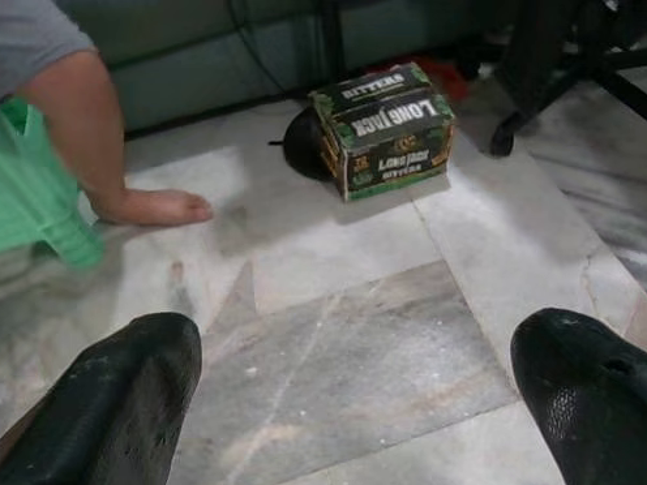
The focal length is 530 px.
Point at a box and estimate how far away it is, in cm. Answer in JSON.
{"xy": [386, 123], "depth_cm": 98.9}
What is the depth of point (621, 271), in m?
0.92
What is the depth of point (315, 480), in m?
0.77
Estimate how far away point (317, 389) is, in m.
0.86
